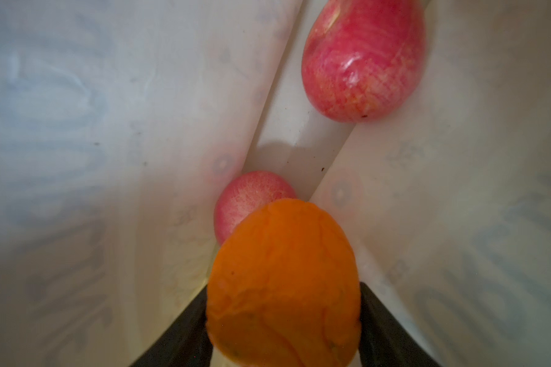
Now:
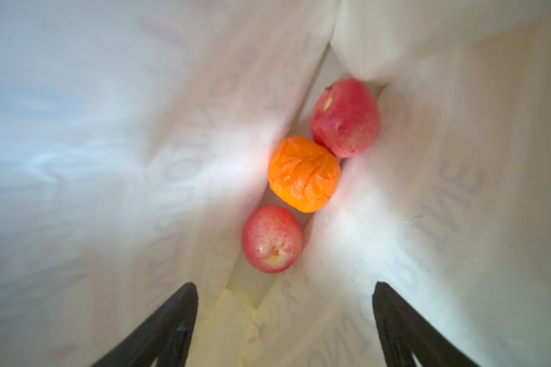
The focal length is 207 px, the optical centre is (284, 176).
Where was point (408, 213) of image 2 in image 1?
[502, 190]
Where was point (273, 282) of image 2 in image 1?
hidden
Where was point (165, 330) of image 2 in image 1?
on the gripper
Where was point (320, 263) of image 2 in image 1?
hidden
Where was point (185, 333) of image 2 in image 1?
on the gripper
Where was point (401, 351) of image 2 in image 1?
on the gripper
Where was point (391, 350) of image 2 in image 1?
on the gripper
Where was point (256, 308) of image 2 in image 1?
hidden
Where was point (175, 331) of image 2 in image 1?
on the gripper
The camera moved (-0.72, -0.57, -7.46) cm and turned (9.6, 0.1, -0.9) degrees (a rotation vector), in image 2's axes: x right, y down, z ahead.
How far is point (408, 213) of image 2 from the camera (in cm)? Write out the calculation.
Match in image 1: (502, 190)
Lens distortion: small
Corrected for the turn = (502, 190) rotated by (-9.6, -0.1, 0.9) degrees = (507, 229)
Parallax in x = 507 - 408 = 99 px
Pixels from centre = 507 - 284 = 223 px
Depth = (focal length * move right - pixels from centre * move ahead) / parallax = (207 * (-0.72) - 223 * (-7.46)) / 99 = (-149.04 - (-1663.58)) / 99 = 1514.54 / 99 = 15.3 cm
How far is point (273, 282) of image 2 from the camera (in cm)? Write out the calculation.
Match in image 1: hidden, so can't triangulate
Depth: about 24.8 cm
